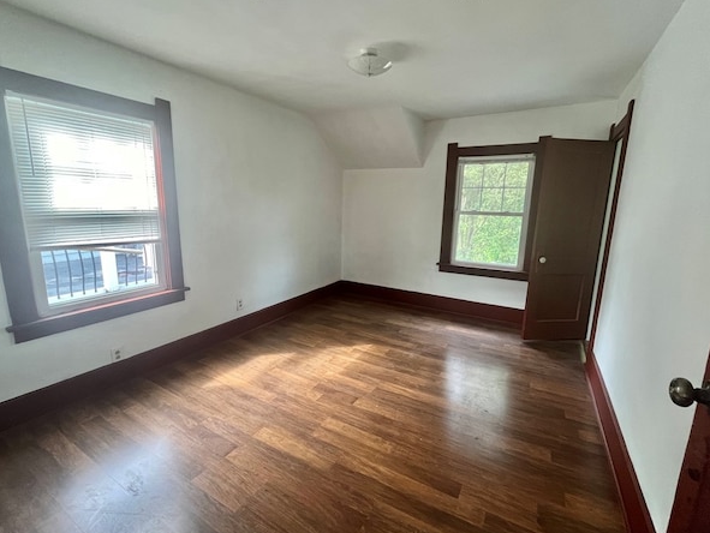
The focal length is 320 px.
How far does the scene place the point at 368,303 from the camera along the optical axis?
4520 millimetres

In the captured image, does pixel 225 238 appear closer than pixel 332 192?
Yes

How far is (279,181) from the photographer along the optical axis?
354cm

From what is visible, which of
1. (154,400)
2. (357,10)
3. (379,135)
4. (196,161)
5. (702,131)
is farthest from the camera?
(379,135)

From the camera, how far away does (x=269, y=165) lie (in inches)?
133

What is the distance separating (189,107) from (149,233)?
109 centimetres

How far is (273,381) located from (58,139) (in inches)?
84.3

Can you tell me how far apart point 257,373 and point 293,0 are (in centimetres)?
247

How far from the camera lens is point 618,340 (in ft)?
6.82

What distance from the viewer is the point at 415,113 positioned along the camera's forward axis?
3.53 metres

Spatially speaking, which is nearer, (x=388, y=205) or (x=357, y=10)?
(x=357, y=10)

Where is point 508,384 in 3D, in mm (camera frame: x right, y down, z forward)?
(1197, 921, 2539)

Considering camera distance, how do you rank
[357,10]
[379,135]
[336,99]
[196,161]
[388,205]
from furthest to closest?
[388,205]
[379,135]
[336,99]
[196,161]
[357,10]

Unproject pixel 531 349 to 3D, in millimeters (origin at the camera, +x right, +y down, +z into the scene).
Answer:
(1719, 810, 3175)

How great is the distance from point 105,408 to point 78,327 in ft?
1.88

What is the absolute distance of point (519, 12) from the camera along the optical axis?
1.65m

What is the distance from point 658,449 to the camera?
1.32 m

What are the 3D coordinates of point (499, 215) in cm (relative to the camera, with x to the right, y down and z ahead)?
(167, -60, 374)

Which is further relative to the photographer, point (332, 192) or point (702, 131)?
point (332, 192)

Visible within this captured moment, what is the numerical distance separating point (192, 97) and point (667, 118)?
3148 millimetres

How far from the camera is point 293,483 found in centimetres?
160

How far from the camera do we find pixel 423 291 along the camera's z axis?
4316 mm

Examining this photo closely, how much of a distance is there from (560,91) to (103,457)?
4257 mm
